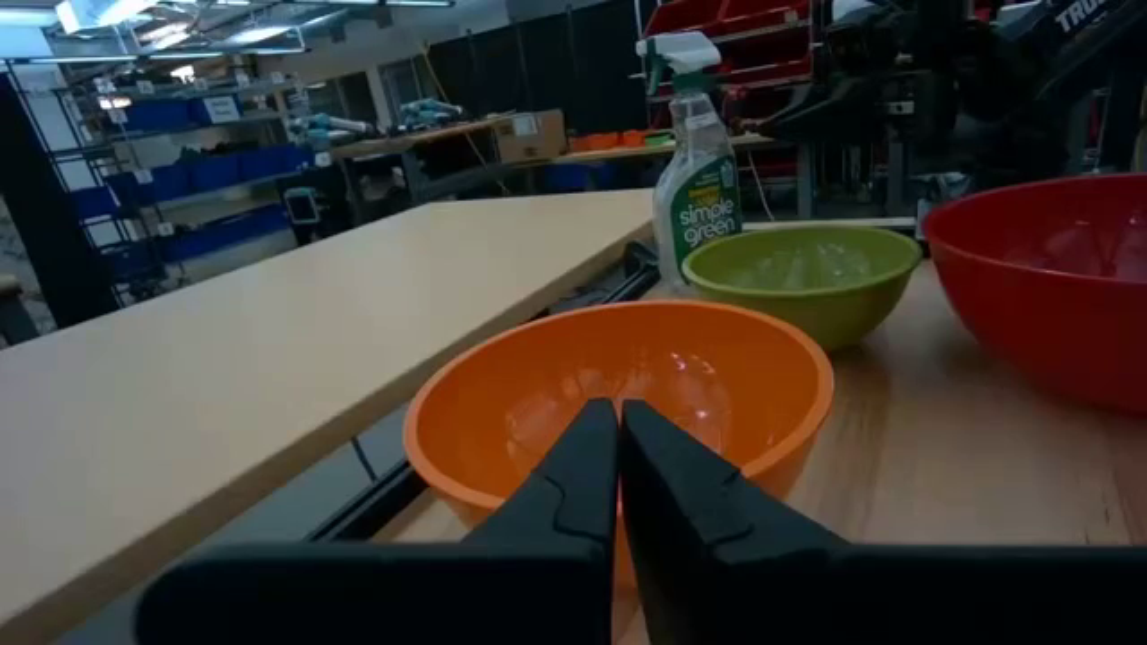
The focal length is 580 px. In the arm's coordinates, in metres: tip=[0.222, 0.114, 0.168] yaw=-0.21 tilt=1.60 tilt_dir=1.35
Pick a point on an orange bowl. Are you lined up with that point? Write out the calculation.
Orange bowl: pixel (723, 366)
Spot straight below the gripper: below the image
Error right in the image ≈ 0.065 m
Error up in the image ≈ 0.242 m
Image right, in the arm's axes = (cos(yaw), sin(yaw)) = (cos(-0.21), sin(-0.21)) = (0.978, -0.208)
Image up, in the arm's axes = (-sin(yaw), cos(yaw)) = (0.208, 0.978)
Move = error right × image right + error up × image up = 0.065 × (0.978, -0.208) + 0.242 × (0.208, 0.978) = (0.114, 0.223) m
Target = tip + move = (0.222, 0.114) + (0.114, 0.223) = (0.336, 0.337) m
Length of the move = √(0.114² + 0.223²) = 0.250 m
Lined up (within 0.02 m)? 0.250 ≥ 0.02, so no
